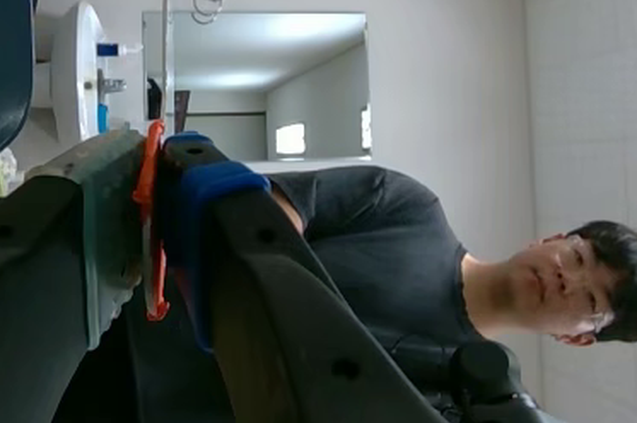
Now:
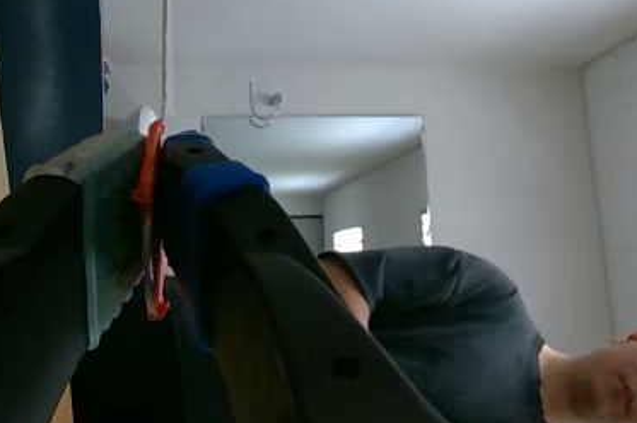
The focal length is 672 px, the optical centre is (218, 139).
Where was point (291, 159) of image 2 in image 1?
[234, 56]
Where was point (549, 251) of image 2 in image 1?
[481, 147]
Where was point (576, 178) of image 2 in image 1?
[511, 76]
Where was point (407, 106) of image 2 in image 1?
[350, 3]
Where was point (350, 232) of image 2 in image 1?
[293, 129]
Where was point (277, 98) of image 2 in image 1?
out of view
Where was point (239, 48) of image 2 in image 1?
out of view
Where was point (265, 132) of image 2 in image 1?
[208, 28]
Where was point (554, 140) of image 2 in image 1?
[492, 39]
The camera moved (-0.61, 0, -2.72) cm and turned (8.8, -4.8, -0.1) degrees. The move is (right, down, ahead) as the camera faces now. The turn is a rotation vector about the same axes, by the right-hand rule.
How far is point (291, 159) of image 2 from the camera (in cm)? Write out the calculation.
Match in image 1: (234, 56)
Lens distortion: small
Corrected for the turn = (234, 56) rotated by (-8.8, 4.8, 0.1) degrees = (290, 160)
Disparity in x = 290 - 291 = -1 px, too small to triangulate
Depth by eye ≈ 335.8 cm
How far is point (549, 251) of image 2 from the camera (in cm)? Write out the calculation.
Match in image 1: (481, 147)
Lens distortion: small
Corrected for the turn = (481, 147) rotated by (-8.8, 4.8, 0.1) degrees = (553, 254)
Disparity in x = 553 - 549 = 4 px, too small to triangulate
Depth by eye ≈ 286.5 cm
